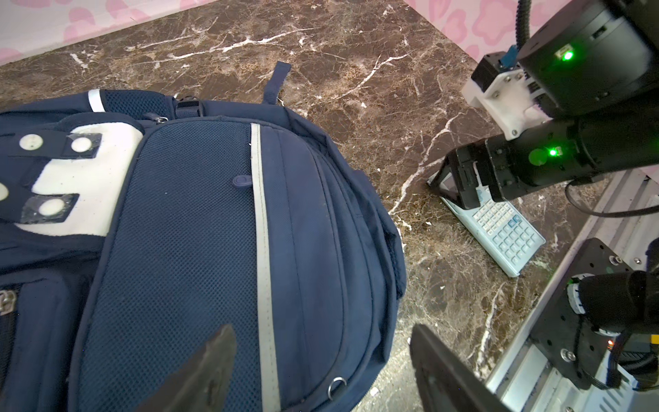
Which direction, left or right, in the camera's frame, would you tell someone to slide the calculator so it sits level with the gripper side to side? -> Left
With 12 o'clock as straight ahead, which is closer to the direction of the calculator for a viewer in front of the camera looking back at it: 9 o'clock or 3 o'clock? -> 9 o'clock
